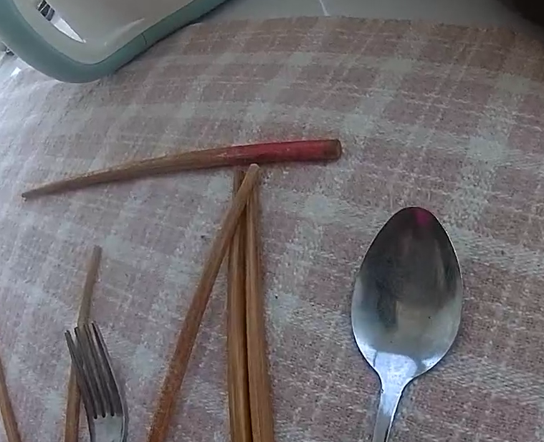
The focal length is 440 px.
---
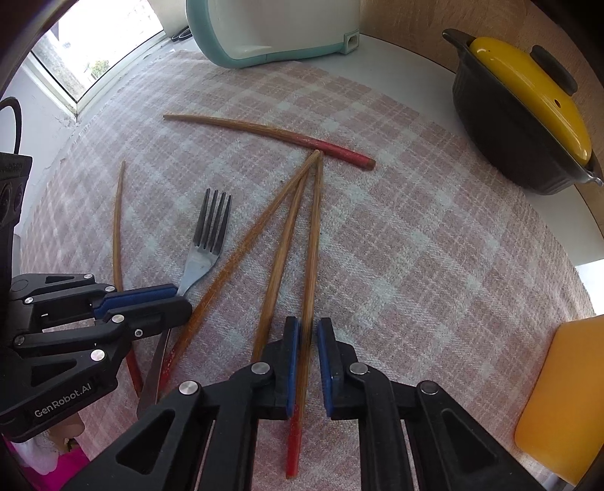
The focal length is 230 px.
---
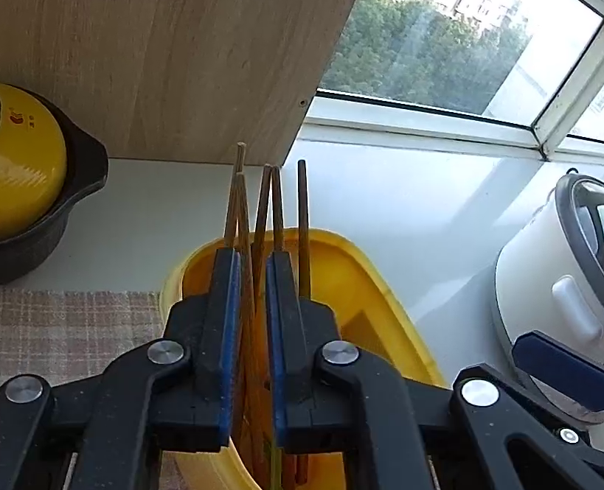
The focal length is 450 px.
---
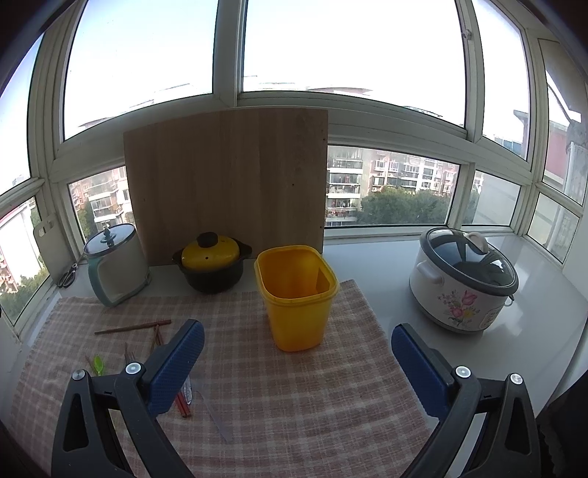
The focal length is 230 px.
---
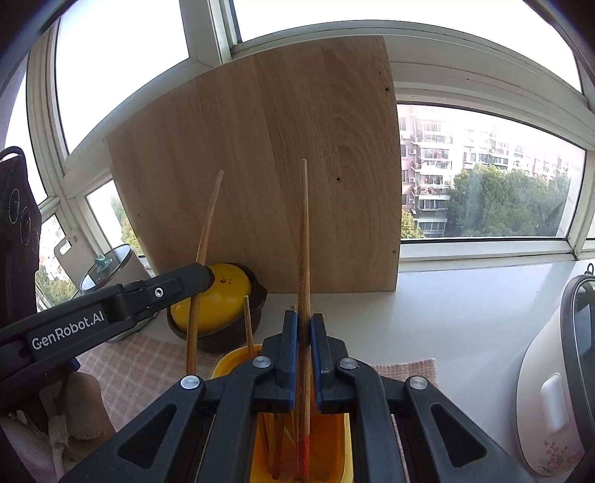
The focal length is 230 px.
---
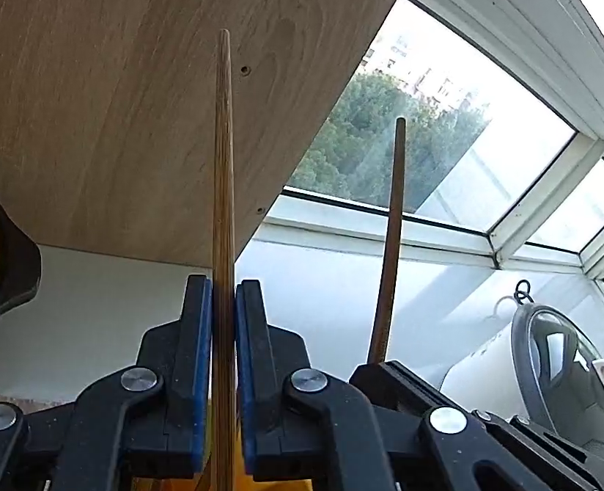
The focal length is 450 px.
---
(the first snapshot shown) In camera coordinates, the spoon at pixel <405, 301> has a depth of 12.4 centimeters.
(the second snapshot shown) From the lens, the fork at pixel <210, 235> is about 14.3 centimeters away.
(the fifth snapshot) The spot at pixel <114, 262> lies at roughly 37.9 centimeters from the camera.
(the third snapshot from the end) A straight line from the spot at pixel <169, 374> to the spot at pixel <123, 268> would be 51.8 centimeters long.
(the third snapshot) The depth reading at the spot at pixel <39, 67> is 30.1 centimeters.
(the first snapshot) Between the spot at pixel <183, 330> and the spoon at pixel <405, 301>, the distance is 8.4 centimeters.
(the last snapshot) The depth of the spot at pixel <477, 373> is 43.0 centimeters.
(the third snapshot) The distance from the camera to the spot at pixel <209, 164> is 45.3 centimeters.
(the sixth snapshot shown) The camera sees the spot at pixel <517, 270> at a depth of 95.8 centimeters.
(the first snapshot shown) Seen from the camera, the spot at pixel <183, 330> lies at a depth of 16.1 centimeters.
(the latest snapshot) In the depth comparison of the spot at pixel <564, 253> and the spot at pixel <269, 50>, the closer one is the spot at pixel <269, 50>.
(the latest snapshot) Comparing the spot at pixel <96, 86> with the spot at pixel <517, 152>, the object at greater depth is the spot at pixel <517, 152>.
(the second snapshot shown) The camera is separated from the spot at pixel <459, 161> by 14.0 centimeters.
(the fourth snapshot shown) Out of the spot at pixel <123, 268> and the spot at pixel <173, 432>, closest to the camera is the spot at pixel <173, 432>.
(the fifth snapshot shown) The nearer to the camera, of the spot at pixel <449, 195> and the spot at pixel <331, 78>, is the spot at pixel <331, 78>.
